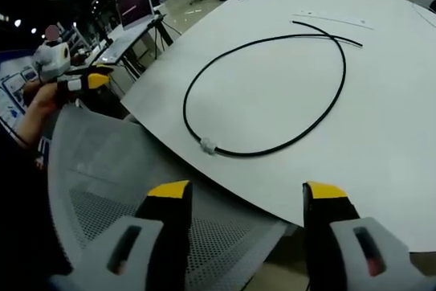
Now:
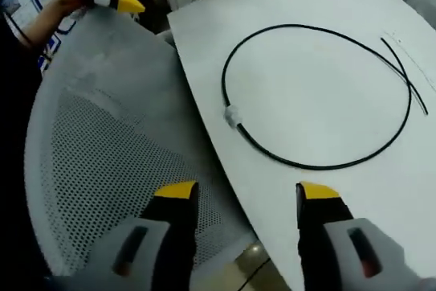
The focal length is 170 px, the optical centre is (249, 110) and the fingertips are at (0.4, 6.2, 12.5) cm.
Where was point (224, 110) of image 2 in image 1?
[199, 145]
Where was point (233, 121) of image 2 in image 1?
[210, 149]
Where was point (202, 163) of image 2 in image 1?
[204, 196]
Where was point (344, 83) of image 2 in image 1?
[281, 71]
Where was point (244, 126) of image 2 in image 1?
[220, 148]
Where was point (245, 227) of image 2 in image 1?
[270, 220]
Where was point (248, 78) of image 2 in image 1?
[206, 112]
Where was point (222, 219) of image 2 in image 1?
[248, 227]
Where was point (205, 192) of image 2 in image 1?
[221, 215]
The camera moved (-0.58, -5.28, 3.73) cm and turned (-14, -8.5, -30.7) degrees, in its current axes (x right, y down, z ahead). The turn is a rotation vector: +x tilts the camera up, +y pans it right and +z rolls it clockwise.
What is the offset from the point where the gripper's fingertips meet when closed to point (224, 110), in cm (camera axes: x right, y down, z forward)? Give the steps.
Same point in image 1: (199, 145)
Lens distortion: small
Corrected for the turn = (199, 145) rotated by (14, 8.5, 30.7) degrees = (225, 82)
Parallax in y = 82 − 110 = -28 px
Pixels from centre = 82 − 110 = -28 px
Depth = (focal length × move down − pixels from centre × move ahead) ÷ parallax = (170 × (-5.28) − (-28) × 3.73) ÷ (-28) = (-897.6 − (-104.44)) ÷ (-28) = -793.16 ÷ (-28) = 28.3 cm
Right of the camera = (x − centre x) × depth ÷ focal length = (224 − 249) × 28.3 ÷ 170 = -4.2 cm
Down from the camera = (y − centre y) × depth ÷ focal length = (110 − 110) × 28.3 ÷ 170 = 0.0 cm
Offset = (right, down, depth) − fingertips = (-4.2, 0.0, 28.3) − (0.4, 6.2, 12.5) = (-4.6, -6.2, 15.8) cm
Would the fingertips close on that exact spot? no
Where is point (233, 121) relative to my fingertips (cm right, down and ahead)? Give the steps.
Same point in image 1: (210, 149)
Lens distortion: small
Corrected for the turn = (210, 149) rotated by (14, 8.5, 30.7) degrees = (232, 90)
Parallax in y = 90 − 121 = -31 px
Pixels from centre = 90 − 110 = -20 px
Depth = (focal length × move down − pixels from centre × move ahead) ÷ parallax = (170 × (-5.28) − (-20) × 3.73) ÷ (-31) = (-897.6 − (-74.6)) ÷ (-31) = -823 ÷ (-31) = 26.5 cm
Right of the camera = (x − centre x) × depth ÷ focal length = (233 − 249) × 26.5 ÷ 170 = -2.5 cm
Down from the camera = (y − centre y) × depth ÷ focal length = (121 − 110) × 26.5 ÷ 170 = 1.7 cm
Offset = (right, down, depth) − fingertips = (-2.5, 1.7, 26.5) − (0.4, 6.2, 12.5) = (-2.9, -4.5, 14.0) cm
Would the fingertips close on that exact spot? no
